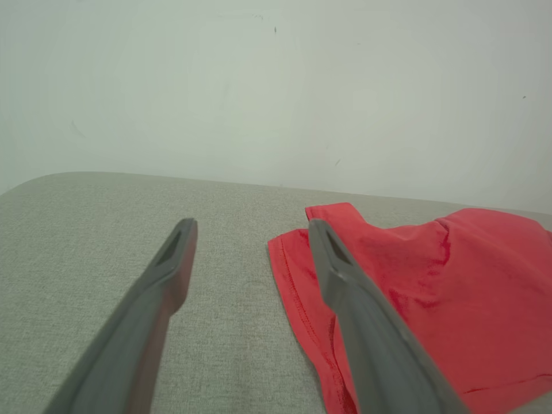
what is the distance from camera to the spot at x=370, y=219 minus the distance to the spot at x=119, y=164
approximately -19.2 cm
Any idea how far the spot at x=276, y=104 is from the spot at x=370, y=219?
approximately 32.4 cm
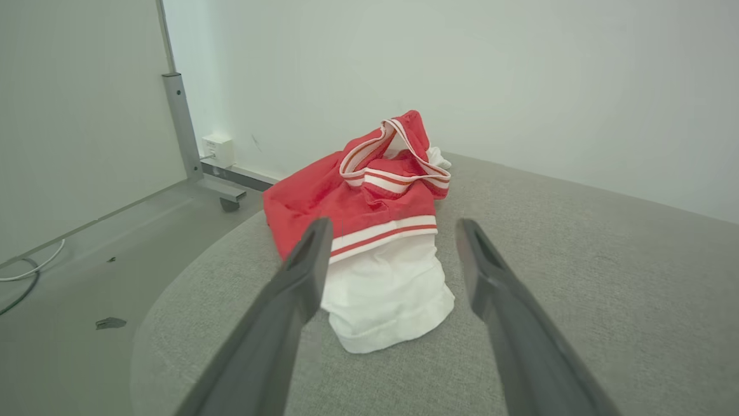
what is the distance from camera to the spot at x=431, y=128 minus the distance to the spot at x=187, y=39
approximately -15.2 cm
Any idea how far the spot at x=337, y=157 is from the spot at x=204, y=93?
approximately 78.1 cm
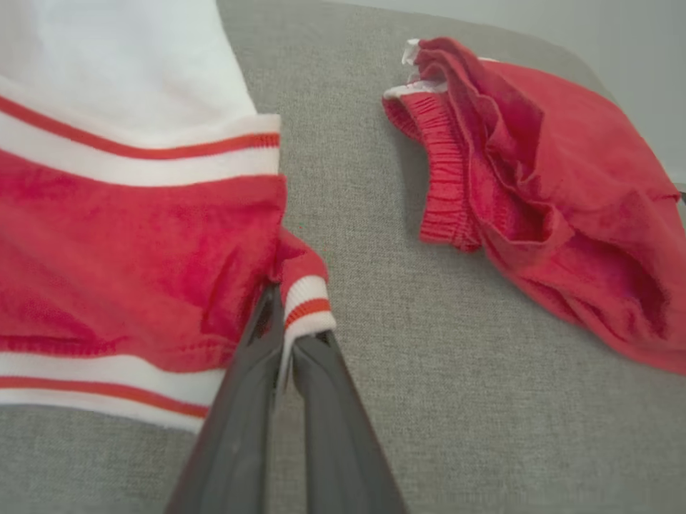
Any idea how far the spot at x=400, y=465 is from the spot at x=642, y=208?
approximately 12.7 cm
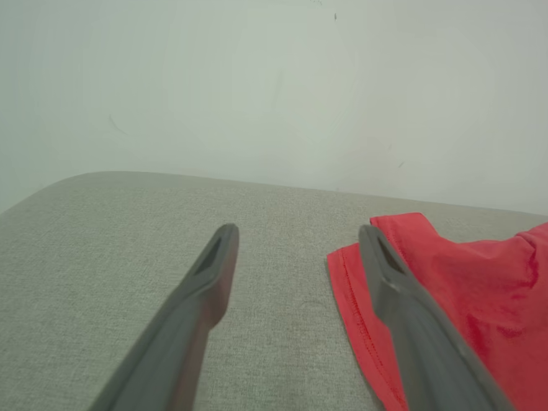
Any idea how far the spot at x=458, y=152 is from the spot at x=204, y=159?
approximately 52.2 cm
